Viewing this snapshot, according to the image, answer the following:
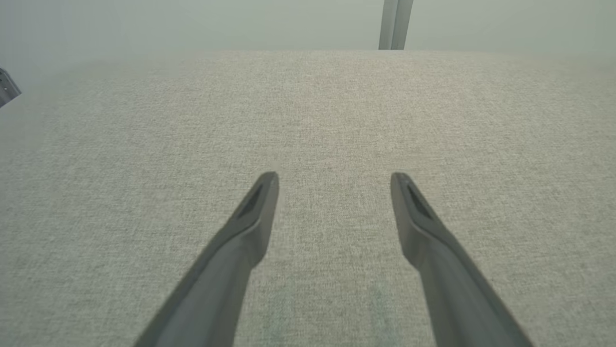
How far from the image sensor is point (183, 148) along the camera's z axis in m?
0.213

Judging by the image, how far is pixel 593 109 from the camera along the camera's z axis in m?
0.246

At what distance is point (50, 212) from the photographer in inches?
6.99

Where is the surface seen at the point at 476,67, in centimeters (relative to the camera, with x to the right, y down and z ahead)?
(19.2, -12.0, 30.4)

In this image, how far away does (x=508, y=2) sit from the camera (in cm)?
60.1

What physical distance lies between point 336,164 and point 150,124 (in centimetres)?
15.9

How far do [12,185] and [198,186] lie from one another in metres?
0.133

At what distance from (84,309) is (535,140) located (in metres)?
0.310

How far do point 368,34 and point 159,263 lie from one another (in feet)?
2.213

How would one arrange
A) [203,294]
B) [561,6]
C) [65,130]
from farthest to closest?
[561,6], [65,130], [203,294]

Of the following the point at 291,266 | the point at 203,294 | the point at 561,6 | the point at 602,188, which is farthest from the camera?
the point at 561,6

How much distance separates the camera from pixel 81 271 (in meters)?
0.151

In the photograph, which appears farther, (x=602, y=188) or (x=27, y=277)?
(x=602, y=188)

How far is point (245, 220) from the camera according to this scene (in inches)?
3.35

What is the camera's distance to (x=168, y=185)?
189 millimetres

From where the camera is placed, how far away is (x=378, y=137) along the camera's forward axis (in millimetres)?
215

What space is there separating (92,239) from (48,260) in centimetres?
2.3

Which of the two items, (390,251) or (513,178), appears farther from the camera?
(513,178)

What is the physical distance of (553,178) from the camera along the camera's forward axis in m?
0.181

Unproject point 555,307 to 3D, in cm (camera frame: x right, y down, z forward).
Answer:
(12.2, 6.6, 12.9)

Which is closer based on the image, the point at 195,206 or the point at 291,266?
the point at 291,266

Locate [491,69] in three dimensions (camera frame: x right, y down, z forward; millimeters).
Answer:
(207, -117, 300)

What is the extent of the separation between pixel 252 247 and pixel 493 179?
17.3 cm
